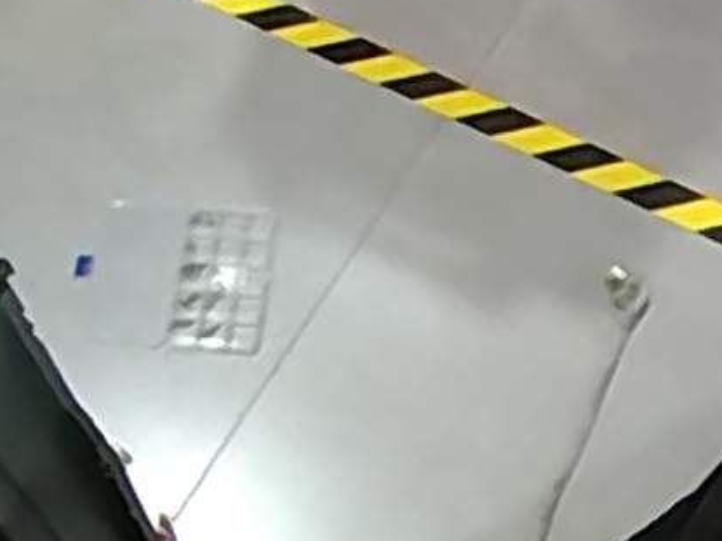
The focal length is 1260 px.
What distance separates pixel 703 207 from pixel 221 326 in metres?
0.549

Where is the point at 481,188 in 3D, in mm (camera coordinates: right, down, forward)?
(135, -91, 1434)

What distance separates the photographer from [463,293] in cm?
141.4

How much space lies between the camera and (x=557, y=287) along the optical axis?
4.686 feet

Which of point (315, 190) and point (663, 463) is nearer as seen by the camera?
point (663, 463)

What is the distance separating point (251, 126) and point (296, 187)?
23.9cm

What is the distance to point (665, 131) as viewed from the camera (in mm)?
1448

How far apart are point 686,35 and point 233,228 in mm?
571

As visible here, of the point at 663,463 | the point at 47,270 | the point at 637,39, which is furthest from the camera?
the point at 637,39

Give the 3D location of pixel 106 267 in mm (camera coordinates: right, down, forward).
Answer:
(-281, -3, 1396)

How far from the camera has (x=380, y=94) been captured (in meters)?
1.458

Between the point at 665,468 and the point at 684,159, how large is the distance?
1.281ft

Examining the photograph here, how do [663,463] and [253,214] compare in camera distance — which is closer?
[663,463]

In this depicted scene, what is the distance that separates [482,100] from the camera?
147.6 cm

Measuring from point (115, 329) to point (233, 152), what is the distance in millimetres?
309

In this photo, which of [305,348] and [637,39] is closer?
[305,348]

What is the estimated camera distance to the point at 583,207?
1.441 m

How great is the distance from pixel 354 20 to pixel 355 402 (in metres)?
0.505

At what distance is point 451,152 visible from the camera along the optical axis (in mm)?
1437

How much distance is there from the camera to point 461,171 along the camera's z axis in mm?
1436

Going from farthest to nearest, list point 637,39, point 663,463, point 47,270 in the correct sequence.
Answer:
1. point 637,39
2. point 47,270
3. point 663,463

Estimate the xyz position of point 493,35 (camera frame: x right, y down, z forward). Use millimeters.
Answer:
(156, -276, 1518)

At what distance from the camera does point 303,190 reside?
1407mm
